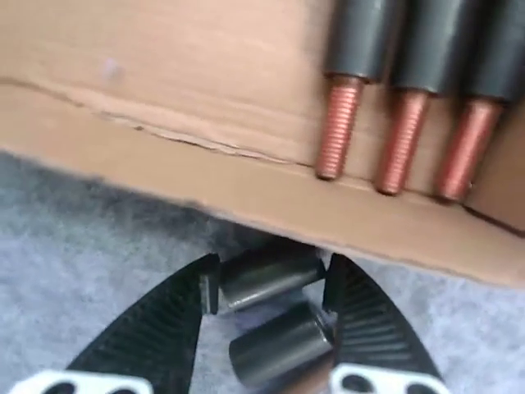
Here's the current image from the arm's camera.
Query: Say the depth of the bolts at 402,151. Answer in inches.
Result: Roughly 4.7 inches.
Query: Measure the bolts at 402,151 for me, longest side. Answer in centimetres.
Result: I'd guess 3.3 centimetres.
